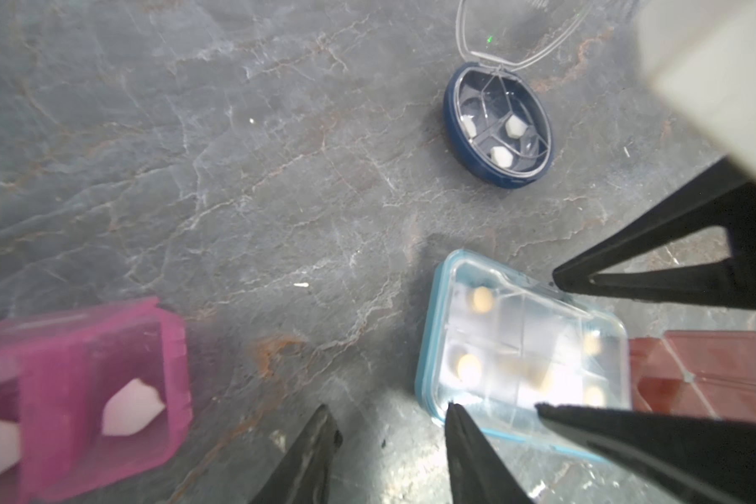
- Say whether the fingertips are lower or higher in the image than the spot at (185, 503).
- In the image, the fingertips appear higher than the spot at (185, 503).
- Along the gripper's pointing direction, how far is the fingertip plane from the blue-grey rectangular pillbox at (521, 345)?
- 0.042 meters from the fingertips.
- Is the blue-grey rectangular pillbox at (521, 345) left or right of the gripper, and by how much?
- That's 0.065 meters right.
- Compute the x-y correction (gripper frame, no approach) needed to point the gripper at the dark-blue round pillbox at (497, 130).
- Shift 0.066 meters right and 0.074 meters up.
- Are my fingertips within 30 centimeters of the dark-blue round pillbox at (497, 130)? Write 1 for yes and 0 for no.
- 1
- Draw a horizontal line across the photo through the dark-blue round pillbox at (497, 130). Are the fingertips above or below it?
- The fingertips appear below the dark-blue round pillbox at (497, 130) in the photo.
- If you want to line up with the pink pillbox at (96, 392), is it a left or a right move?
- It's left for the pink pillbox at (96, 392).
